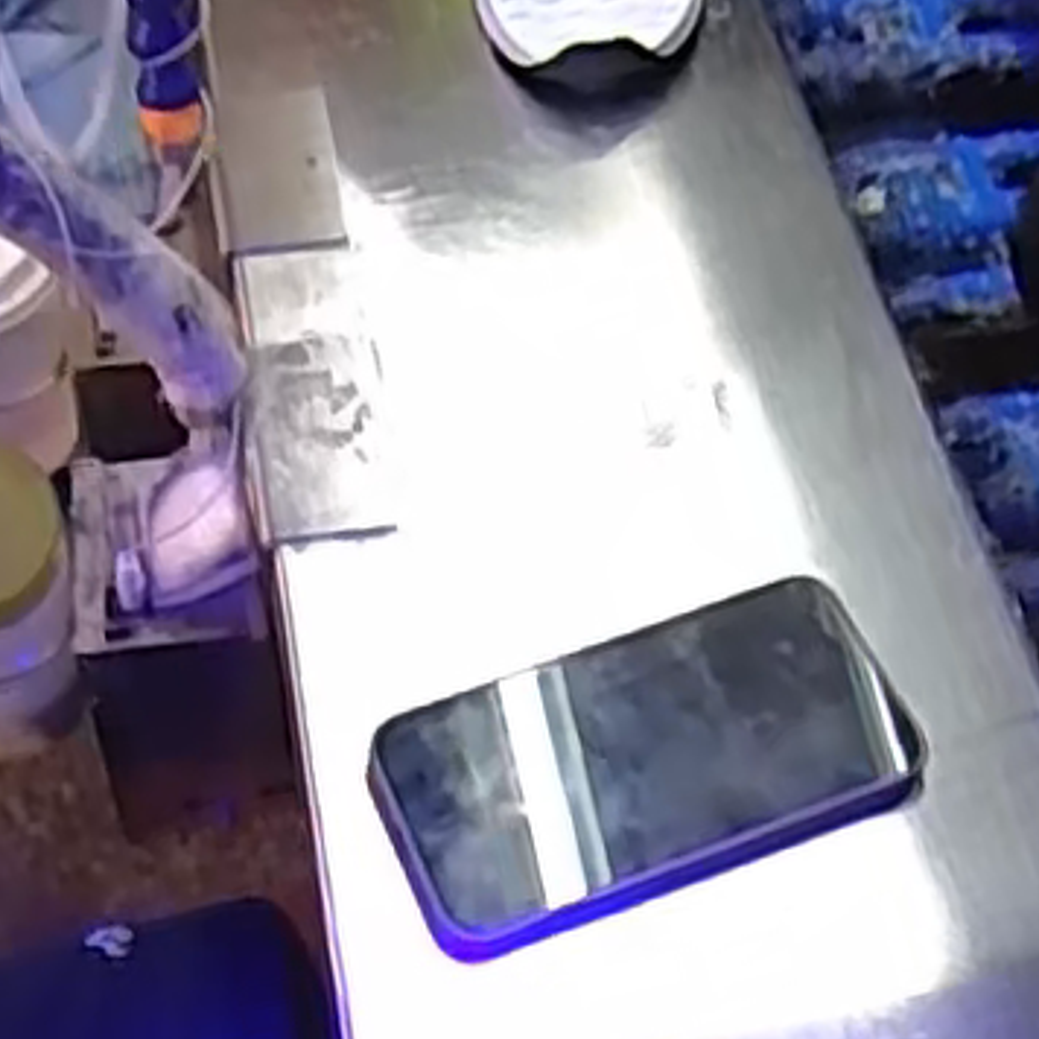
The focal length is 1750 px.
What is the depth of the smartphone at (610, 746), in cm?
54.2
